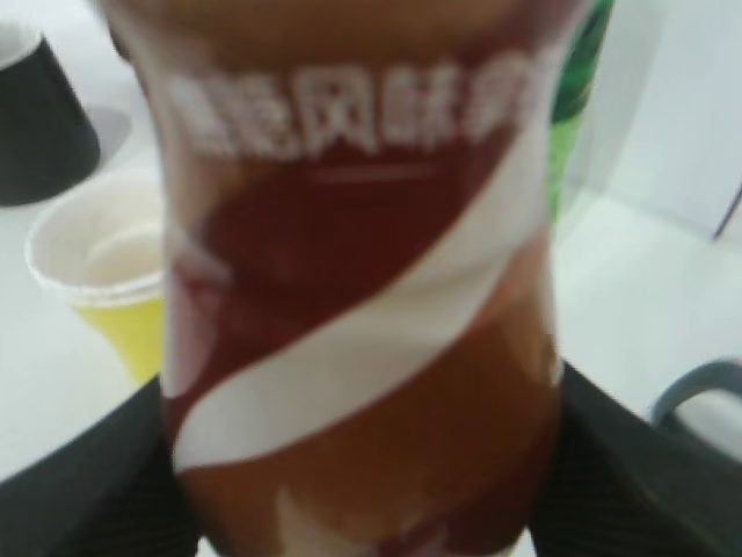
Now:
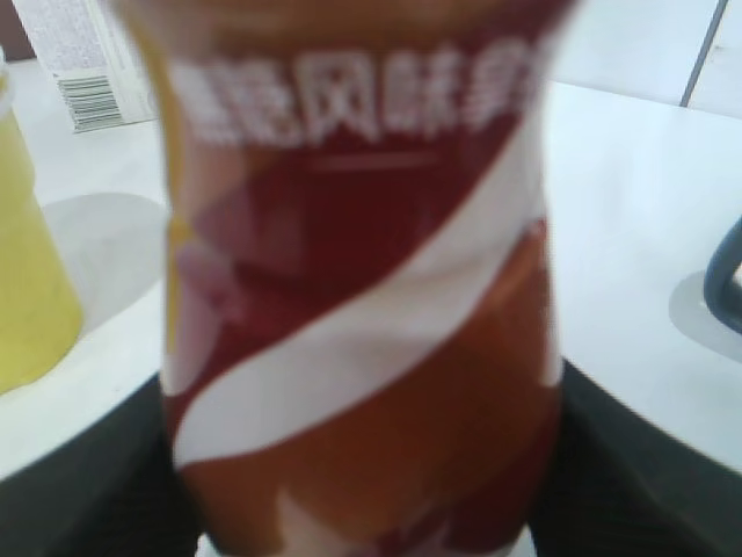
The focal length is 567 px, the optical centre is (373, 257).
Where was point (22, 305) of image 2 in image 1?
hidden
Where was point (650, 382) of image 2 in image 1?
hidden
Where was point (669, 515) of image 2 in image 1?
on the gripper
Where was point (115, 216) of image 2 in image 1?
hidden
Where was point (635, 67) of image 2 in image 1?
[620, 281]
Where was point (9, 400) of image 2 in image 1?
hidden
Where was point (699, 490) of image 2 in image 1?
on the gripper
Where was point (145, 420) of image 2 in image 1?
on the gripper
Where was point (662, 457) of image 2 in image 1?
on the gripper
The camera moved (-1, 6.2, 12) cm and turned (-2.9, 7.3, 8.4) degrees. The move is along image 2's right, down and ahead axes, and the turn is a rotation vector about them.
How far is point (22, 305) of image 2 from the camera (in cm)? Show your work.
In image 1: hidden, so can't triangulate
Depth ≈ 14.4 cm
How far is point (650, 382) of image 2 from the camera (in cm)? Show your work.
In image 1: hidden, so can't triangulate
Depth ≈ 14.0 cm
